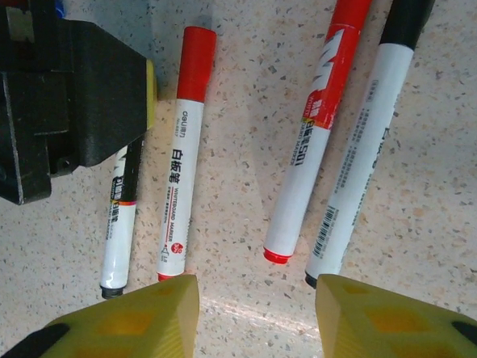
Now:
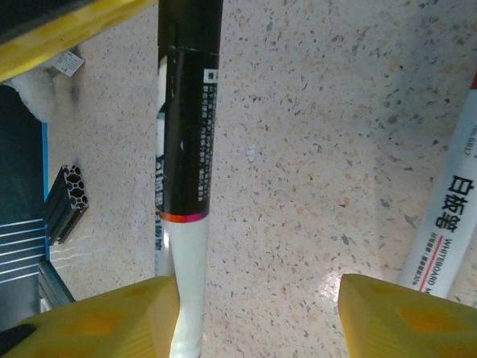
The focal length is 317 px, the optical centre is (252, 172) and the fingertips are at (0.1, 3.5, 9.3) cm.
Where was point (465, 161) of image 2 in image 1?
[176, 139]
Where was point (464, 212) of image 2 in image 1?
[181, 170]
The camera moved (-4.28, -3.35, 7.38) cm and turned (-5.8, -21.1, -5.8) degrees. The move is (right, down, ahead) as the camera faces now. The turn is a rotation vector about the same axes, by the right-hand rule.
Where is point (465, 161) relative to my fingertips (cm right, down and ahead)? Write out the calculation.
Match in image 1: (176, 139)
Lens distortion: small
With the camera's turn undone = (176, 139) rotated by (5.8, 21.1, 5.8) degrees = (299, 105)
Shift in x = 299 − 465 = -166 px
Pixels from centre = 299 − 252 = 47 px
Depth = (focal length × move right − pixels from centre × move ahead) ÷ shift = (317 × (-4.28) − 47 × 7.38) ÷ (-166) = (-1356.76 − 346.86) ÷ (-166) = -1703.62 ÷ (-166) = 10.3 cm
Right of the camera = (x − centre x) × depth ÷ focal length = (465 − 252) × 10.3 ÷ 317 = 6.9 cm
Down from the camera = (y − centre y) × depth ÷ focal length = (161 − 172) × 10.3 ÷ 317 = -0.4 cm
Offset = (right, down, depth) − fingertips = (6.9, -0.4, 10.3) − (0.1, 3.5, 9.3) = (6.8, -3.9, 1.0) cm
Between the fingers? no
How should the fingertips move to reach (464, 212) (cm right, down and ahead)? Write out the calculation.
Match in image 1: (181, 170)
Lens distortion: small
With the camera's turn undone = (181, 170) rotated by (5.8, 21.1, 5.8) degrees = (301, 137)
Shift in x = 301 − 464 = -163 px
Pixels from centre = 301 − 252 = 49 px
Depth = (focal length × move right − pixels from centre × move ahead) ÷ shift = (317 × (-4.28) − 49 × 7.38) ÷ (-163) = (-1356.76 − 361.62) ÷ (-163) = -1718.38 ÷ (-163) = 10.5 cm
Right of the camera = (x − centre x) × depth ÷ focal length = (464 − 252) × 10.5 ÷ 317 = 7.0 cm
Down from the camera = (y − centre y) × depth ÷ focal length = (212 − 172) × 10.5 ÷ 317 = 1.3 cm
Offset = (right, down, depth) − fingertips = (7.0, 1.3, 10.5) − (0.1, 3.5, 9.3) = (6.9, -2.2, 1.2) cm
Between the fingers? no
